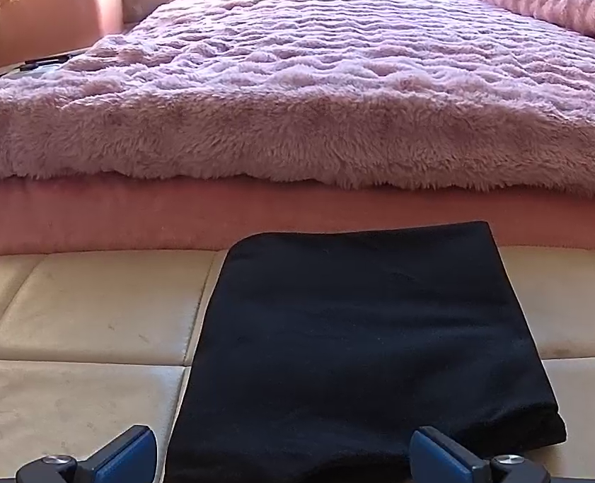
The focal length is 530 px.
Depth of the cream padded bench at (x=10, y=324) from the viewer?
Around 42.4 centimetres.
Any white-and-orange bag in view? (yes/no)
No.
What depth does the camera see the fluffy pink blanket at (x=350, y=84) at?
Around 56.9 centimetres.
